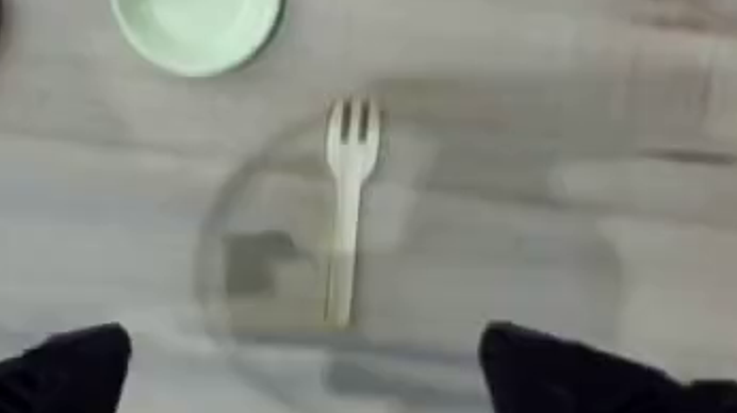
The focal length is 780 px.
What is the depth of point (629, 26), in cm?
36.7
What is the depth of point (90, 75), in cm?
37.8
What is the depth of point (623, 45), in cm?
36.8
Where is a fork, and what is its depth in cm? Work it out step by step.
Position in the image: (358, 118)
Endpoints: (353, 98), (353, 284)
Apparent span = 284 - 98 = 186 px
Real span ≈ 9.1 cm
Distance = focal length × real span / apparent span = 780 × 9.1 / 186 = 38.2 cm
